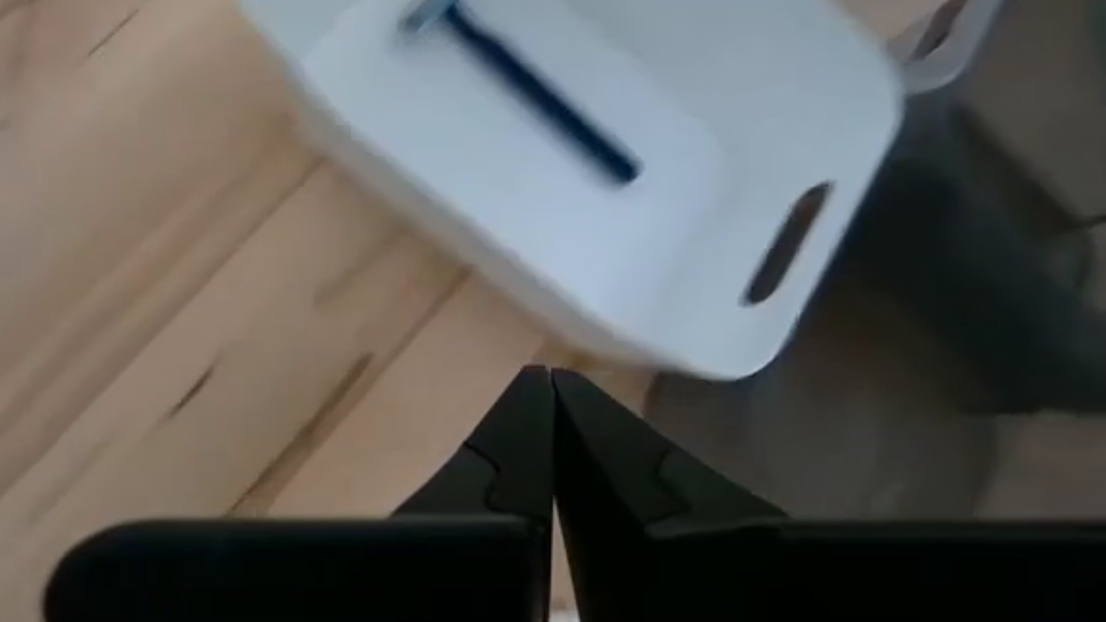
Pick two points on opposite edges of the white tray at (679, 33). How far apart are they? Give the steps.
Real size ≈ 18.9 cm
Edge pixels: (342, 159), (879, 159)
Apparent size = 879 - 342 = 537 px
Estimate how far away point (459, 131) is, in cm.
25.4
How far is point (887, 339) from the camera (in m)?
0.301
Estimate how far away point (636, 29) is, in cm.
26.6
